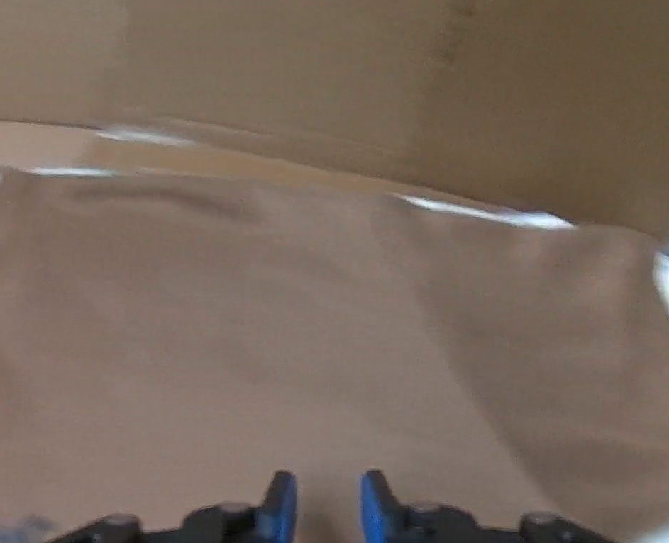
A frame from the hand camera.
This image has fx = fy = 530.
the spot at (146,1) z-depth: 27.6 cm
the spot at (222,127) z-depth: 33.3 cm
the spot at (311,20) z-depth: 27.9 cm
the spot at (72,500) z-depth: 15.3 cm
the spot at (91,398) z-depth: 18.2 cm
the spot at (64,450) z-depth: 16.5 cm
